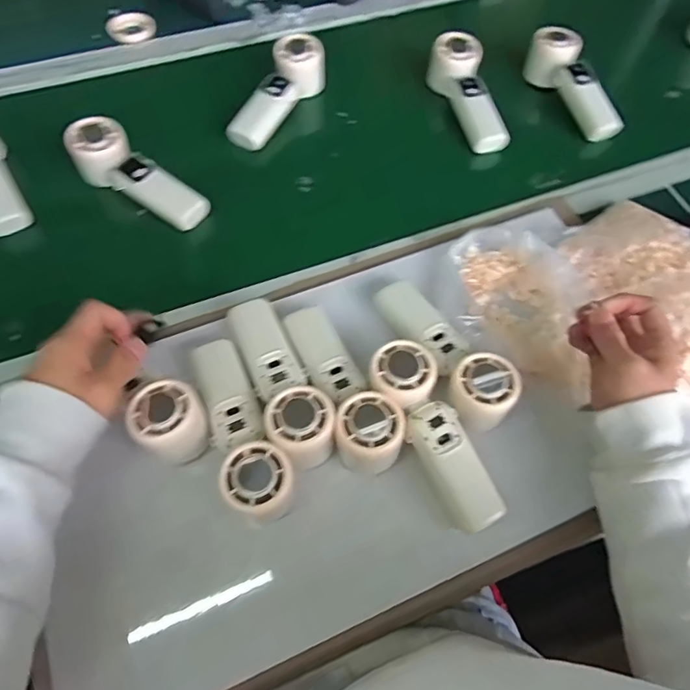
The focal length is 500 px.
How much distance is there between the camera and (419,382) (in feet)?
1.41

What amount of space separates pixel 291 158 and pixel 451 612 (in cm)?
54.9

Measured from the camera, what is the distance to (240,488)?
1.256ft

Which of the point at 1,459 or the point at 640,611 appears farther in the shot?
the point at 640,611

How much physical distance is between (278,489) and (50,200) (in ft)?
1.59

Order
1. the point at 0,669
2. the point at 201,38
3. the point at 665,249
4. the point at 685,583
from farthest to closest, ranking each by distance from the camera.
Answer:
the point at 201,38 → the point at 665,249 → the point at 685,583 → the point at 0,669

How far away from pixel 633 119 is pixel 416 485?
0.84m

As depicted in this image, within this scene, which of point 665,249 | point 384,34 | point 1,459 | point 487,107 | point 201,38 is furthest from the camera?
point 384,34

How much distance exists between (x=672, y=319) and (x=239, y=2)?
0.73 meters

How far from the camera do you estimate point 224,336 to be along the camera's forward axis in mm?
476

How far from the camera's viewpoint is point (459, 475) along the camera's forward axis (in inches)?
16.49

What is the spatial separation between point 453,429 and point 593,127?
47.5 centimetres

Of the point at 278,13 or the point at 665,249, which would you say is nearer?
the point at 665,249

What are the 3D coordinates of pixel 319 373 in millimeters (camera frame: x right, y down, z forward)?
(-23, 25, 447)

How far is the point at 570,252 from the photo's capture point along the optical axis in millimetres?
538

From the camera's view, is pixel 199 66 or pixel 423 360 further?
pixel 199 66

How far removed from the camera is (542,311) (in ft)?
1.69

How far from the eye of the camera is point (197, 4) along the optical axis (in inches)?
28.61

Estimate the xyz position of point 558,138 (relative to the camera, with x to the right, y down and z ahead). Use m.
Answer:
(0.289, -0.280, 0.683)

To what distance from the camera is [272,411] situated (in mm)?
413

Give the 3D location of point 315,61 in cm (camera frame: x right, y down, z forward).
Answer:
(-3.8, -36.1, 64.3)

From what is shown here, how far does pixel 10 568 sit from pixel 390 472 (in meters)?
0.28

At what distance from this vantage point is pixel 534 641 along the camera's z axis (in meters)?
0.70
